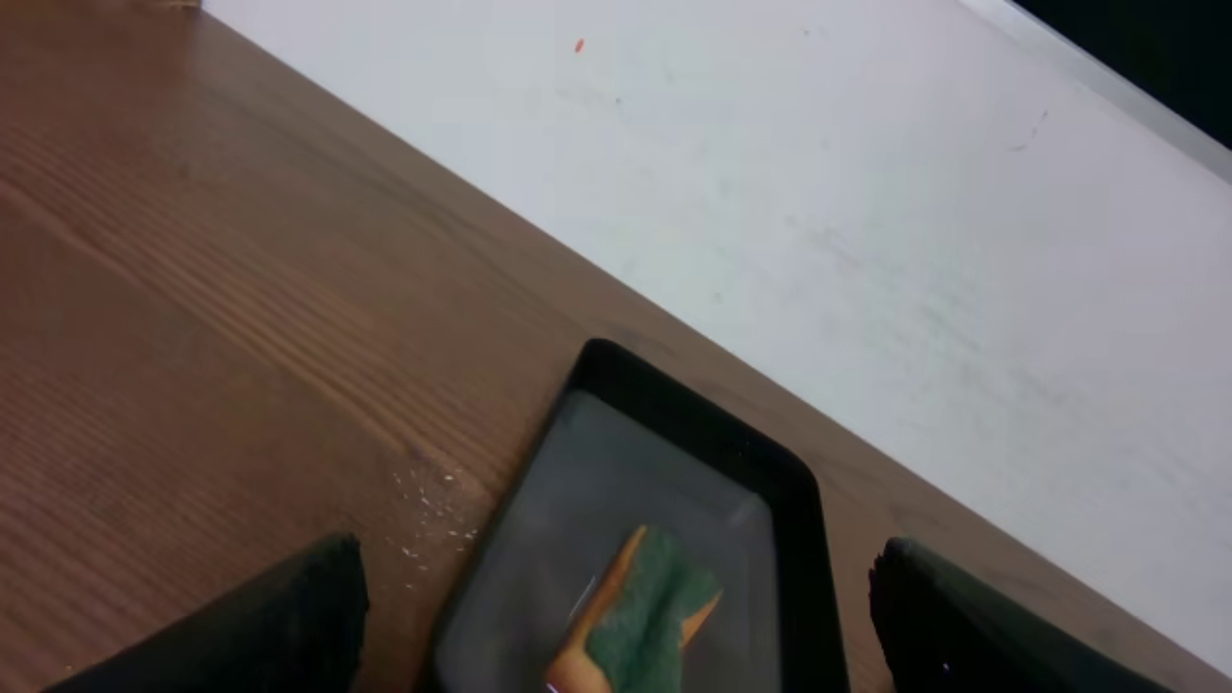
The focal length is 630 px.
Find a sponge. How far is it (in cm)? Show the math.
Pixel: (657, 595)
Endpoints: (591, 600), (680, 653)
Apparent span = sqrt((680 - 591)^2 + (653 - 600)^2) = 104 px
Real span ≈ 4.5 cm
Distance from the camera = focal length * real span / apparent span = 630 * 4.5 / 104 = 27.3 cm
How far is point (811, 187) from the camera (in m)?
0.55
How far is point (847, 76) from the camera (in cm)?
51.3
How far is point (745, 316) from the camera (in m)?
0.61
